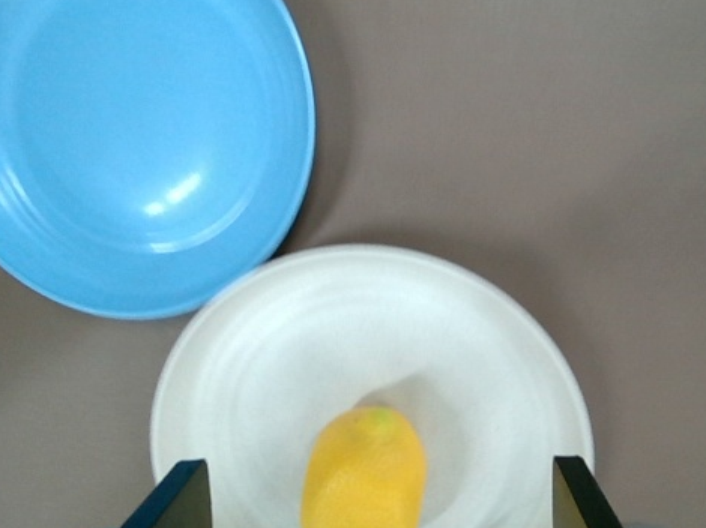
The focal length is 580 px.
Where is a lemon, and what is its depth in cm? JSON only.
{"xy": [364, 485], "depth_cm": 26.2}
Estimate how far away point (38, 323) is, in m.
0.328
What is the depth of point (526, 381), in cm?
29.8
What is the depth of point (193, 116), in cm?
29.4
